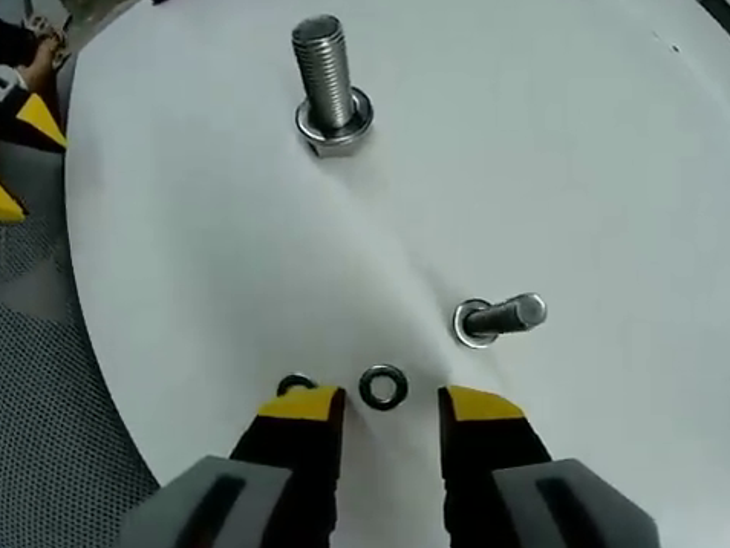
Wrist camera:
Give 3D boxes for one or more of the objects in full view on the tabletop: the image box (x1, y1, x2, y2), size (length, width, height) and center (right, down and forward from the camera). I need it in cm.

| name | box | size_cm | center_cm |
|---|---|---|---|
| silver metal bolt | [453, 292, 546, 347] | [1.9, 1.6, 6.0] | [4.3, 1.6, 10.3] |
| silver metal bolt | [292, 15, 373, 156] | [3.4, 2.8, 6.8] | [-1.4, -7.2, 12.0] |

